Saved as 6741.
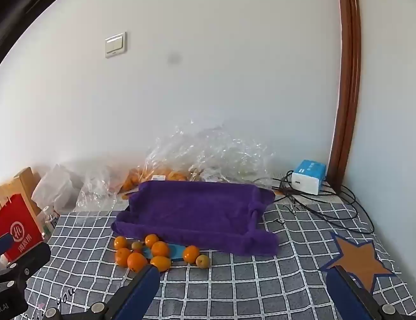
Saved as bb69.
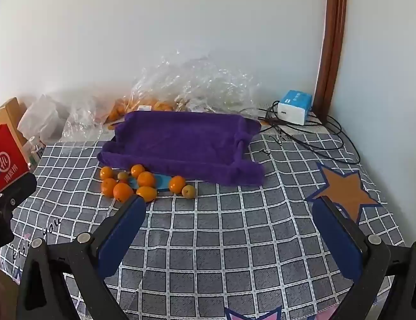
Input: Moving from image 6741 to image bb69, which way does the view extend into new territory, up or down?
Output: down
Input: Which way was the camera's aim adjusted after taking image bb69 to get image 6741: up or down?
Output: up
